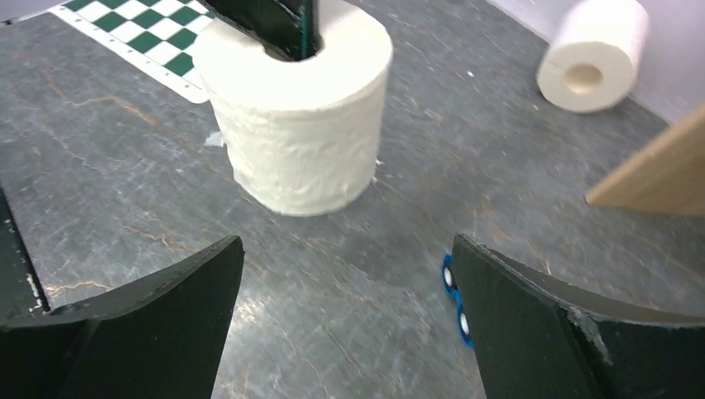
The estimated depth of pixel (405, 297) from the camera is 34.8 cm.
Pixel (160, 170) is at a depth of 40.5 cm.
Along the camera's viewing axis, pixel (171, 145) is 42.2 cm out.
